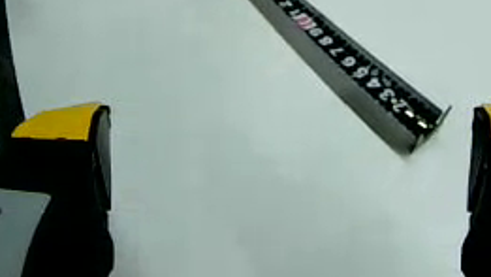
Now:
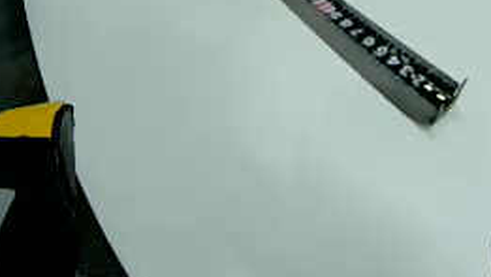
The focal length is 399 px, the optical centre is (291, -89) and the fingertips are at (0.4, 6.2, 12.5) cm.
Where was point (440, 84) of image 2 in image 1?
[422, 110]
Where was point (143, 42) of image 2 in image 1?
[119, 50]
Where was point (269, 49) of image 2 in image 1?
[245, 65]
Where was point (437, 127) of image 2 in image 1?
[416, 155]
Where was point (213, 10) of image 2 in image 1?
[191, 20]
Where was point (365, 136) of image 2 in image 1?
[339, 161]
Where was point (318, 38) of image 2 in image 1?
[297, 55]
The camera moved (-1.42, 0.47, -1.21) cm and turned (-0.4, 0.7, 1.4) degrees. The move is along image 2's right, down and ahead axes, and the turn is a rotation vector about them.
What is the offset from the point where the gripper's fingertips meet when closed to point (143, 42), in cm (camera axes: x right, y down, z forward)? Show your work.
In image 1: (119, 50)
Lens distortion: too large to triangulate
Estimated depth ≈ 24.3 cm
Right of the camera ≈ -9.9 cm
Down from the camera ≈ 8.7 cm
From the fingertips = (right, down, depth) - fingertips = (-9.9, 8.7, 24.3) - (0.4, 6.2, 12.5) = (-10.3, 2.5, 11.8) cm
Between the fingers? no
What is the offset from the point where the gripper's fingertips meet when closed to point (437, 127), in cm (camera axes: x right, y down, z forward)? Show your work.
In image 1: (416, 155)
Lens distortion: too large to triangulate
Estimated depth ≈ 18.0 cm
Right of the camera ≈ 7.7 cm
Down from the camera ≈ 11.5 cm
From the fingertips = (right, down, depth) - fingertips = (7.7, 11.5, 18.0) - (0.4, 6.2, 12.5) = (7.3, 5.3, 5.5) cm
Between the fingers? no
